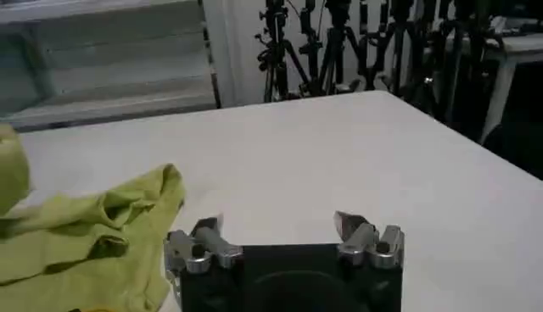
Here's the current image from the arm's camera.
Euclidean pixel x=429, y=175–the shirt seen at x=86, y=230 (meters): 0.410
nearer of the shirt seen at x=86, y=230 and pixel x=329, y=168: shirt seen at x=86, y=230
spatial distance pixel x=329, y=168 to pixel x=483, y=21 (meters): 1.150
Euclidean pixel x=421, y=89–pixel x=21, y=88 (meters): 1.863
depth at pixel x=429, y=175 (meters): 0.352
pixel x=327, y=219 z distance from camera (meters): 0.299
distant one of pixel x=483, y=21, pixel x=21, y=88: pixel x=21, y=88
